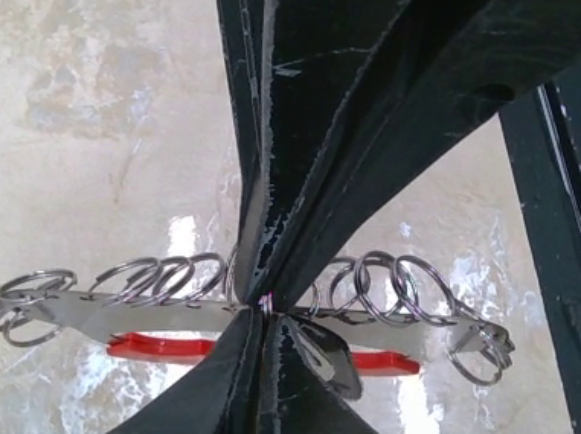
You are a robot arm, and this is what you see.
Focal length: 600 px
Looking through the camera, pixel x=147, y=2 is about forty-one centimetres away.
The distance from pixel x=182, y=367 to pixel x=105, y=381 is four centimetres.
The camera sees pixel x=482, y=433 at a depth of twenty-nine centimetres.
Looking at pixel x=281, y=55 and pixel x=182, y=367, the one further back is pixel x=182, y=367.
The distance between the lens and pixel x=464, y=171 is thirty-six centimetres.
